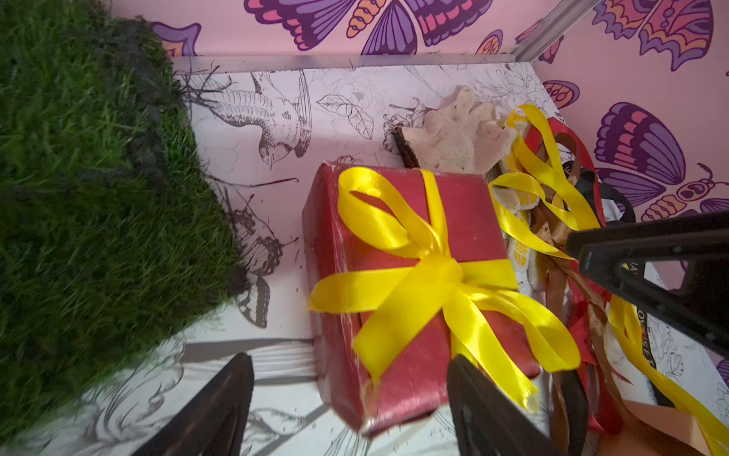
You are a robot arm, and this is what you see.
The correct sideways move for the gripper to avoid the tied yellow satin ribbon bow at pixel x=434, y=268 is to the left.
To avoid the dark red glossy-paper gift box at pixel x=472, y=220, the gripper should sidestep left.
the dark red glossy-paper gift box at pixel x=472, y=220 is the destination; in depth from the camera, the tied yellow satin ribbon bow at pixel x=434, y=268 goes farther
